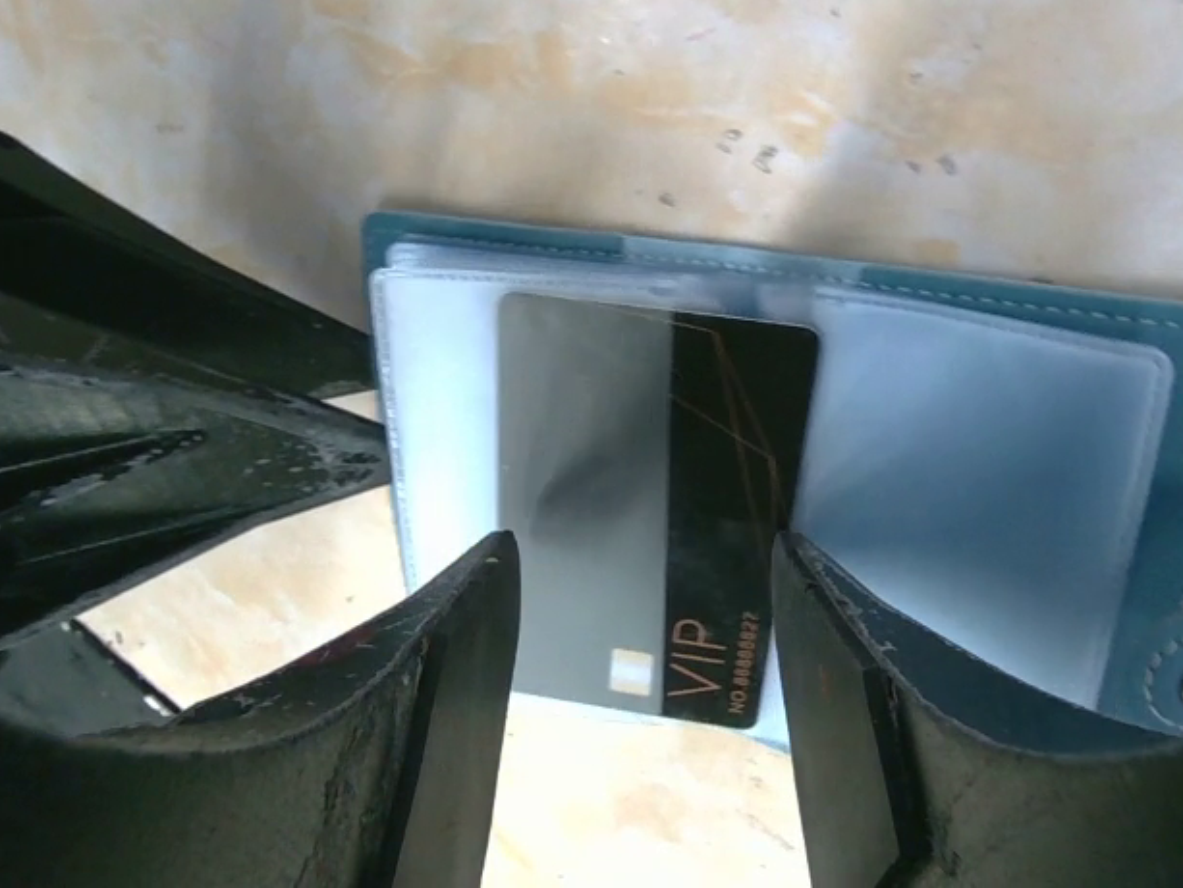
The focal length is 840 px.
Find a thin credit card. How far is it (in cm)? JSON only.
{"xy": [653, 400], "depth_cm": 14.3}
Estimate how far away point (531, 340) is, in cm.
14.6
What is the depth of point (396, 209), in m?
0.171
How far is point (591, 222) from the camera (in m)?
0.153
